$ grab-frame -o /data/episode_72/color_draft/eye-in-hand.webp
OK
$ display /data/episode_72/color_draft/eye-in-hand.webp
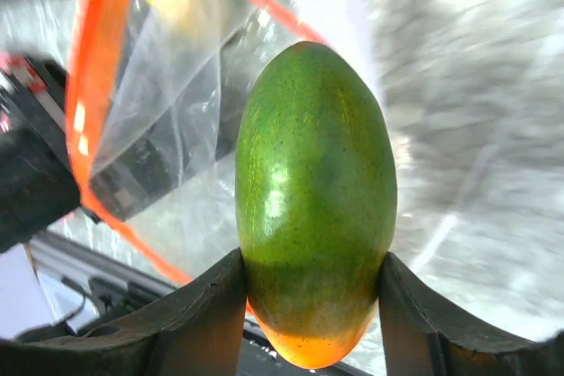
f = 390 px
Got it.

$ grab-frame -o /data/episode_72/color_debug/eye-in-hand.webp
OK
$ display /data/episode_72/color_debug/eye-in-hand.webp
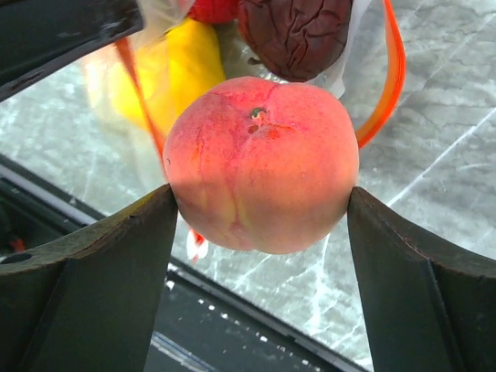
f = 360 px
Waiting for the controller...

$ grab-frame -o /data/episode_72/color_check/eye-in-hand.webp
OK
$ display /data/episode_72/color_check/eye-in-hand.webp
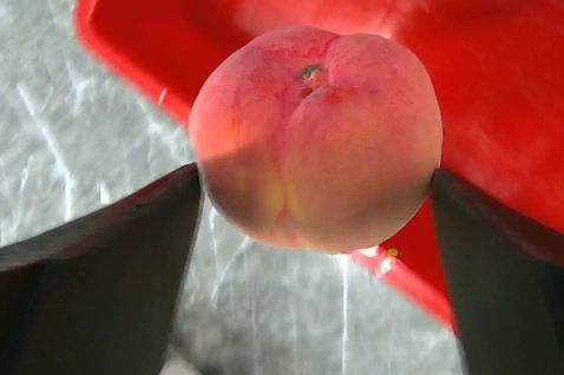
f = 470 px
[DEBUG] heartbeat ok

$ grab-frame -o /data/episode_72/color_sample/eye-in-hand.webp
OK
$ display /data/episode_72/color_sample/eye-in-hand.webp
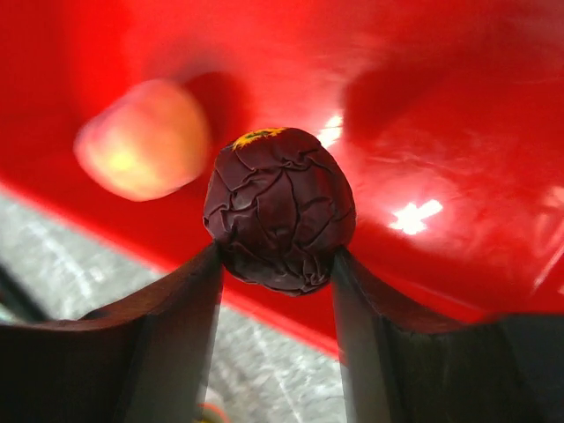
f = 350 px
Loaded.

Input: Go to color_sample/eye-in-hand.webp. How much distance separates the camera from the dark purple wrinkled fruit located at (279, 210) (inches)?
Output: It's 5.0in away.
